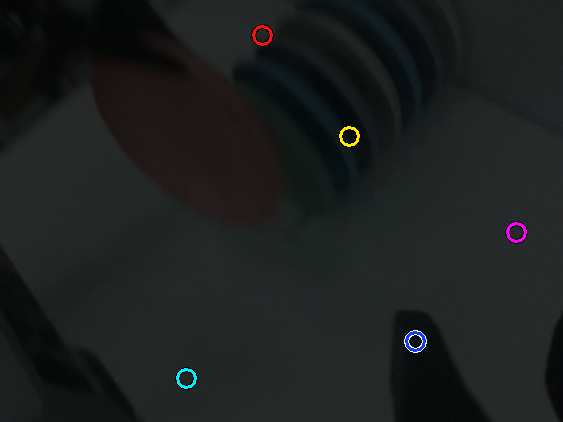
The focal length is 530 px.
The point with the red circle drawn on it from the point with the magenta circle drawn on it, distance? 50.8cm
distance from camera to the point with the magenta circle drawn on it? 58.8cm
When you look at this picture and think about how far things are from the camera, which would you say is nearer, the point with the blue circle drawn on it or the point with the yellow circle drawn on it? the point with the blue circle drawn on it
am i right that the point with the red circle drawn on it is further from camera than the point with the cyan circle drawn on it yes
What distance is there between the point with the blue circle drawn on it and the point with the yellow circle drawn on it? 48.1cm
